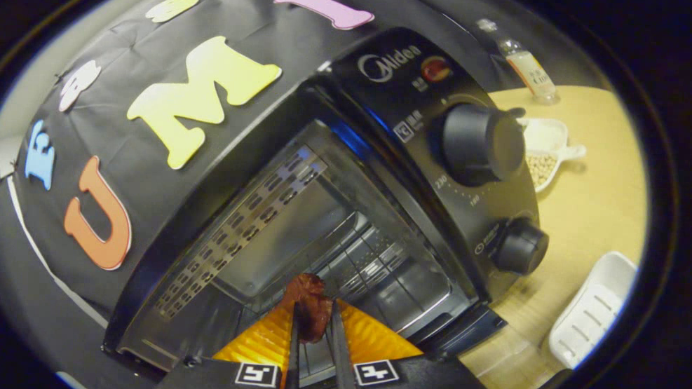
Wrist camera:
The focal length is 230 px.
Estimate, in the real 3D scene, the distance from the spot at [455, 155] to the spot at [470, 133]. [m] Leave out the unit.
0.011

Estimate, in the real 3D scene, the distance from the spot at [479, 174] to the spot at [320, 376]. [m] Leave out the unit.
0.170

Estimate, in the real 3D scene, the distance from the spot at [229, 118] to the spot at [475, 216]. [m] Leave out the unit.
0.476

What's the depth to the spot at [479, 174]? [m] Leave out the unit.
0.071

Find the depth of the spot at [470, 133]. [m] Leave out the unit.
0.066

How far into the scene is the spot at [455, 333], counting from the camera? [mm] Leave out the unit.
100

